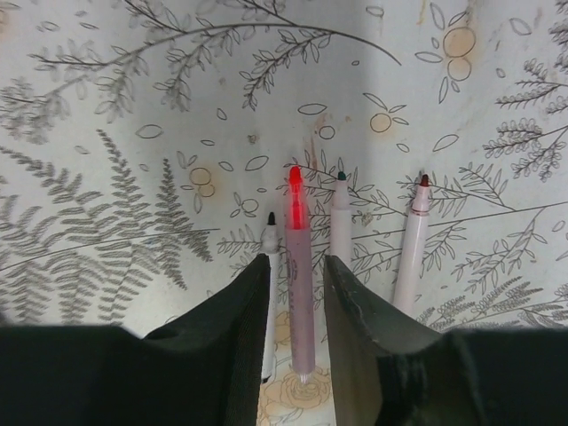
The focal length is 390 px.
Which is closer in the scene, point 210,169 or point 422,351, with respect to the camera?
point 422,351

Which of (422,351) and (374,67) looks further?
(374,67)

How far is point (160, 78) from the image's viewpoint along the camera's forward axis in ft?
0.50

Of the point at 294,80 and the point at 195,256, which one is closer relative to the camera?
the point at 294,80

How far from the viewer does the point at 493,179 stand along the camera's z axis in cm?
16.4

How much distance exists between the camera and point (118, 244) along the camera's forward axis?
174 mm

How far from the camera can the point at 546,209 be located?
16.9 centimetres

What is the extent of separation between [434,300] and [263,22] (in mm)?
145

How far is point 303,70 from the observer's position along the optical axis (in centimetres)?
15.1

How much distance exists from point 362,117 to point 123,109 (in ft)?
0.32

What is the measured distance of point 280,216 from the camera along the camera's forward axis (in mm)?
170

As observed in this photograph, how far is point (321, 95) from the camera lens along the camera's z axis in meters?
0.15

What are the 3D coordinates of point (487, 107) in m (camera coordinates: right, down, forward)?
(0.084, -0.043, 0.155)

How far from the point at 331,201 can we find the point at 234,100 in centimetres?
5.8

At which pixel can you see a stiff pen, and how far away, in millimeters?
(300, 302), 177 millimeters

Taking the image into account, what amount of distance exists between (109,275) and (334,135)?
12.0cm

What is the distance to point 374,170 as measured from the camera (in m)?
0.16

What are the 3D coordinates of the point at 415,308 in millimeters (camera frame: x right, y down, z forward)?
(64, 47, 184)
